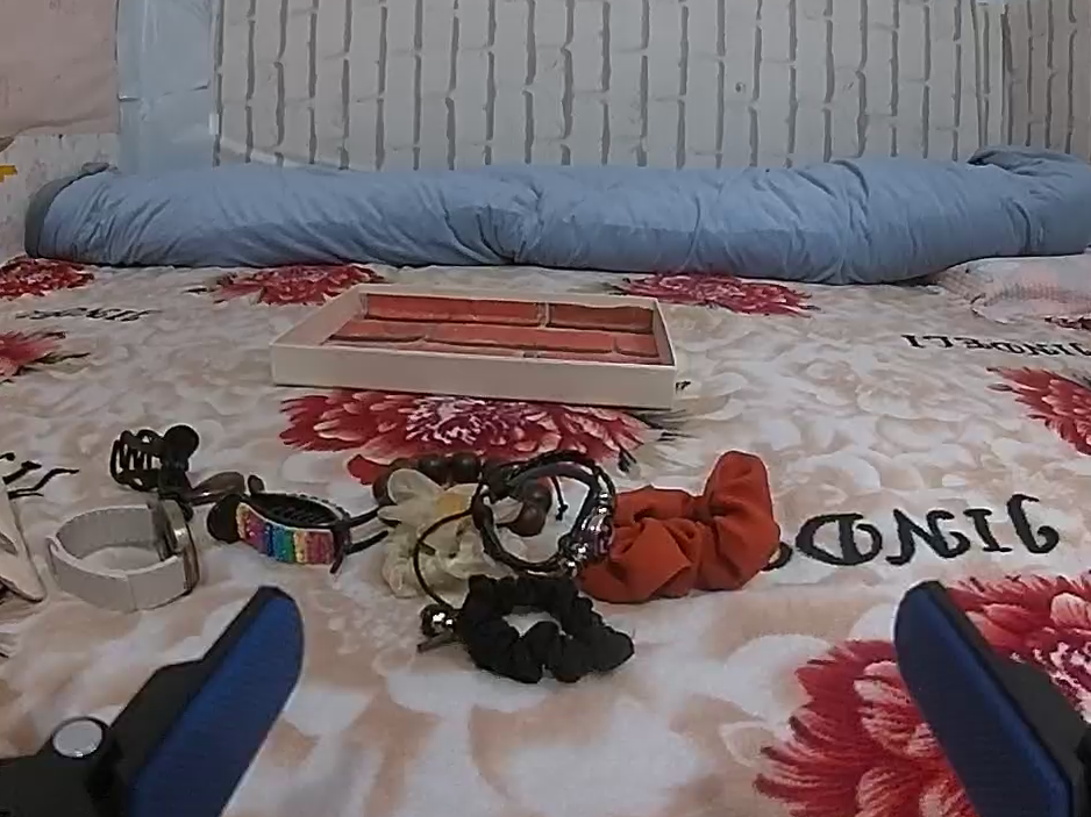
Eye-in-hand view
Q: I need the width of the black scrunchie at pixel column 570, row 644.
A: Roughly 2.4 inches
Q: Kindly provide the distance between the black scrunchie at pixel column 570, row 644 and the orange scrunchie at pixel column 674, row 539.
A: Roughly 3.4 inches
Q: Which has the larger distance to the camera, the orange scrunchie at pixel column 674, row 539 or the black scrunchie at pixel column 570, row 644?
A: The orange scrunchie
